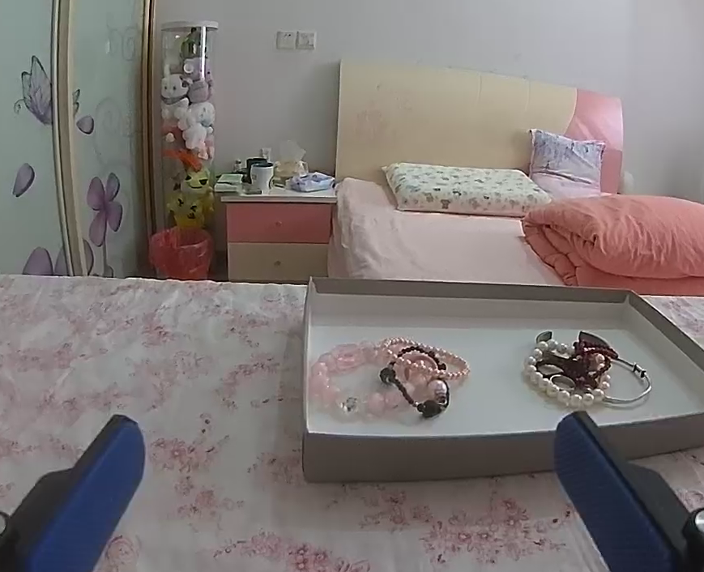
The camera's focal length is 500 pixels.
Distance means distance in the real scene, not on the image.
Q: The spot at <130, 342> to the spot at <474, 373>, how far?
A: 27.3 cm
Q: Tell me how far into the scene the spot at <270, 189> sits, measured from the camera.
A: 203.3 cm
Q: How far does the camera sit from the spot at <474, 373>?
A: 36.5 cm
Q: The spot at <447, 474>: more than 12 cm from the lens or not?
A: Yes
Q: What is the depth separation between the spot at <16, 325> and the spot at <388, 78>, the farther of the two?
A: 173.3 cm
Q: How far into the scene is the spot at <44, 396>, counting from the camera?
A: 29.5 cm
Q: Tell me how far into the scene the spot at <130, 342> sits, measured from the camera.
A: 37.5 cm
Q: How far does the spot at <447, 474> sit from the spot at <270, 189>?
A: 188.6 cm
